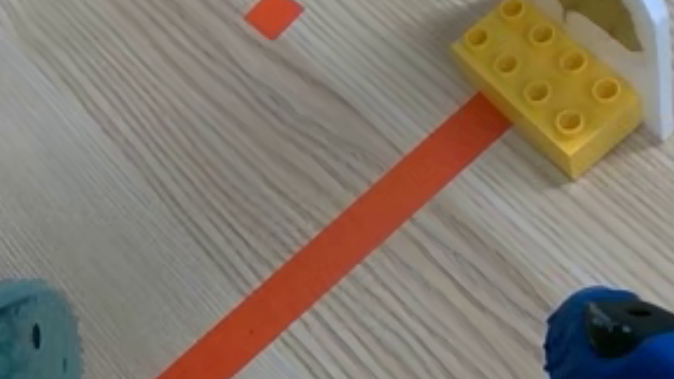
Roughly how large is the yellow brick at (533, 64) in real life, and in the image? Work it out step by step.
Physical span ~ 6.5 cm
Edges: (488, 17), (611, 145)
Span in the image = sqrt((611 - 488)**2 + (145 - 17)**2) = 178 px
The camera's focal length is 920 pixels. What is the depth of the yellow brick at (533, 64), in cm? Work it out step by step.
Distance = focal length * physical span / span in the image = 920 * 6.5 / 178 = 33.6 cm
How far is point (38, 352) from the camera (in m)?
0.123
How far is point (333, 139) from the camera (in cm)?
35.1
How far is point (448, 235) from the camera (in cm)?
32.6
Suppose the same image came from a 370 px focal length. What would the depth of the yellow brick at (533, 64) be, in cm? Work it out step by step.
Distance = focal length * physical span / span in the image = 370 * 6.5 / 178 = 13.5 cm
